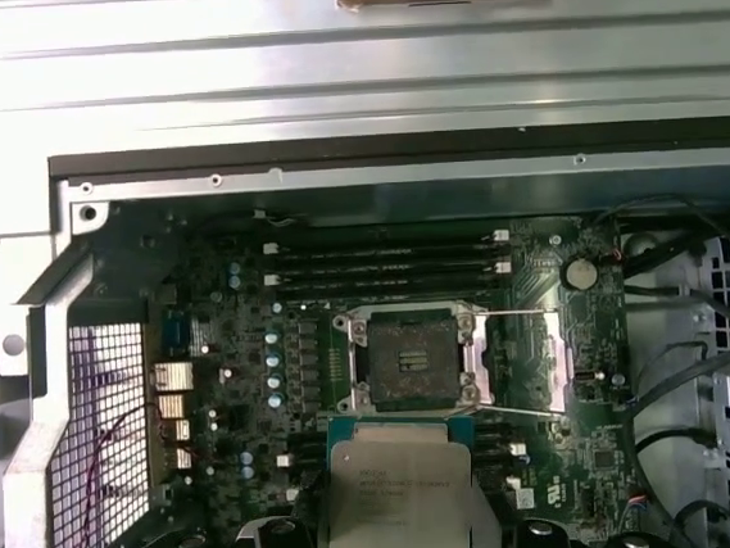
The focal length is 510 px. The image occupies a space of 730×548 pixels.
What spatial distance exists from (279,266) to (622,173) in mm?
208

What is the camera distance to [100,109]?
1.224 ft

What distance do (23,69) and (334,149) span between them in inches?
12.57

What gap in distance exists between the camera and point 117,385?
0.891ft

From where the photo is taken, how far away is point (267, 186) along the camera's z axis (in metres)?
0.19

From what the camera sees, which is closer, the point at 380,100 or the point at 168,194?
the point at 168,194

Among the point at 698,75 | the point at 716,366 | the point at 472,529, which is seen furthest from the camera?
the point at 698,75

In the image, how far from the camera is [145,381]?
302 mm

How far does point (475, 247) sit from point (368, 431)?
20.5cm

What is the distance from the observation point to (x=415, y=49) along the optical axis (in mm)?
371

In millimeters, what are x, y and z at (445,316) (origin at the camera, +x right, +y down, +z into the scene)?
(53, 28, 334)

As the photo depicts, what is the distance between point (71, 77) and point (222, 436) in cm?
28.2

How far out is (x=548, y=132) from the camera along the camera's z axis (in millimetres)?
190

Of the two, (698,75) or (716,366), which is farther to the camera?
(698,75)

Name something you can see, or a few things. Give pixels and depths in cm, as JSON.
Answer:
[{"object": "cpu", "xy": [398, 503], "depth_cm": 15.0}]

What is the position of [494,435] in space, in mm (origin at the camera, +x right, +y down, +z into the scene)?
(84, 105, 327)

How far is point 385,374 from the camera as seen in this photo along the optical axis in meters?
0.33

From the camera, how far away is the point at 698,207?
33.0 cm
